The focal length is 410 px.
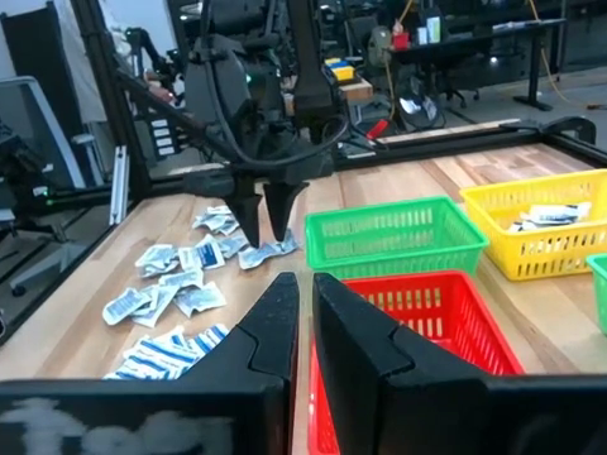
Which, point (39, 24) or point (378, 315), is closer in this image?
point (378, 315)

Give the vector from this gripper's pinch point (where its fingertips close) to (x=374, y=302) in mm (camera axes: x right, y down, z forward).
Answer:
(52, 40, 213)

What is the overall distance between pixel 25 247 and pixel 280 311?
10.713 feet

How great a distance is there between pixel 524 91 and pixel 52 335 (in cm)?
493.3

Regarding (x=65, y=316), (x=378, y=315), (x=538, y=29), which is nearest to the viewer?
(x=378, y=315)

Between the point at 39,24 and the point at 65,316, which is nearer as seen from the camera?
the point at 65,316

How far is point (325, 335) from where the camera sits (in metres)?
0.093

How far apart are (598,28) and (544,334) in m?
5.876

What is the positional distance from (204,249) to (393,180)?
32.5 centimetres

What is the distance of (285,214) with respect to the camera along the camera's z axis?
503 millimetres

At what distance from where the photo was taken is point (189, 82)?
0.374 metres

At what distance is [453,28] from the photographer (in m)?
3.533

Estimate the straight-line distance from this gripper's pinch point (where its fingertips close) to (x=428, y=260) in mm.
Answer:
267

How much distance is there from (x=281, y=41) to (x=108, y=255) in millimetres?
369

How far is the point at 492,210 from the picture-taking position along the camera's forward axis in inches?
18.00

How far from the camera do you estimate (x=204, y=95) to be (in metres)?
0.368

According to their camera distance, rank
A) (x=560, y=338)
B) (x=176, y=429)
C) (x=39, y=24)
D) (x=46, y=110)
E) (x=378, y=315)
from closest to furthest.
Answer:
(x=176, y=429) → (x=378, y=315) → (x=560, y=338) → (x=46, y=110) → (x=39, y=24)

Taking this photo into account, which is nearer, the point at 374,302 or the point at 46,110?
the point at 374,302

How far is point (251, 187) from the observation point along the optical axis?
44.2 centimetres

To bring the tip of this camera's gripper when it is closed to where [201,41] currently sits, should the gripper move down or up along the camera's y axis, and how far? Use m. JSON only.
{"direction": "up", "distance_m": 0.186}

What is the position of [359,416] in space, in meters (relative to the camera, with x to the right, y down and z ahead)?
(0.010, 0.034, 0.074)

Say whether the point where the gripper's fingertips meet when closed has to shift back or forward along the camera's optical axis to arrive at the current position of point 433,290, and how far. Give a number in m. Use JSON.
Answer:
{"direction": "forward", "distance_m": 0.208}

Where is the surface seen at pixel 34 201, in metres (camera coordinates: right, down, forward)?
(-0.537, -0.052, 0.777)

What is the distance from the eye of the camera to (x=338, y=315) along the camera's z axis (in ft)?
0.270

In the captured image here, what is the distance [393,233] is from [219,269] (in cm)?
20.5

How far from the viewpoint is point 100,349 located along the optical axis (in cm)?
37.1

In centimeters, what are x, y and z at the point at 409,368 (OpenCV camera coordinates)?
(1.6, 2.1, 6.2)
